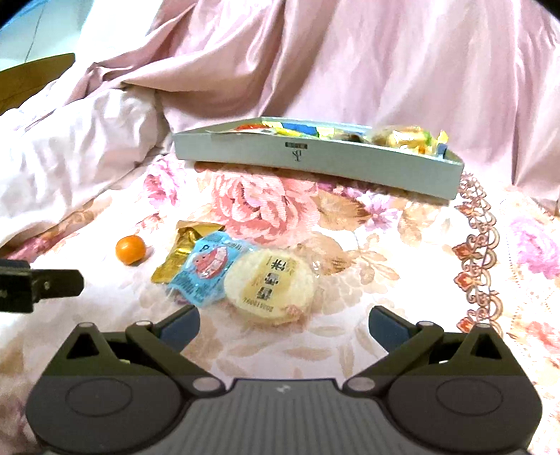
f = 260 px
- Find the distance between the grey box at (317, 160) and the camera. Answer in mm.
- 252 millimetres
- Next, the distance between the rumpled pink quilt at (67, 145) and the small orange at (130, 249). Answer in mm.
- 220 millimetres
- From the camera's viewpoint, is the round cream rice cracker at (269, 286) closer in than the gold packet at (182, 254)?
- yes
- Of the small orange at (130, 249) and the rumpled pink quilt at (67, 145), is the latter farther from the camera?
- yes
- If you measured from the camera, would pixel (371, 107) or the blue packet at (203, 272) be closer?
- the blue packet at (203, 272)
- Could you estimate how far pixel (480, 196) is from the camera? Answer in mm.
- 234 millimetres
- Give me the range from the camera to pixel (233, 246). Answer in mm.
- 253 millimetres
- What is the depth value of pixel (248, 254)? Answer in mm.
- 232 millimetres
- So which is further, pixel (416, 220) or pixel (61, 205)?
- pixel (61, 205)
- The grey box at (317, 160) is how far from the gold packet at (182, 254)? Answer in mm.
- 165 millimetres
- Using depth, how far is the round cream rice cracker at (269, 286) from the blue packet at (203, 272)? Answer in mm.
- 65 millimetres
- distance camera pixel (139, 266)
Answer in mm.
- 251 millimetres
